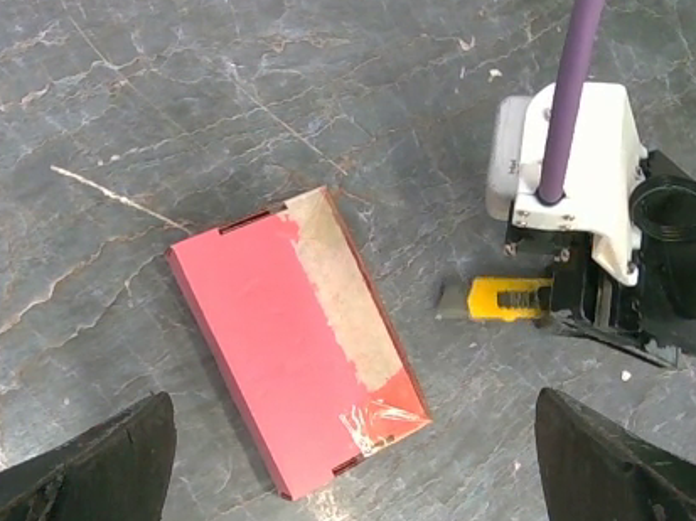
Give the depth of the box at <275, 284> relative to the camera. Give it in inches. 12.1 in
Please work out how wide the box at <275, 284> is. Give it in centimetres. 8.2 cm
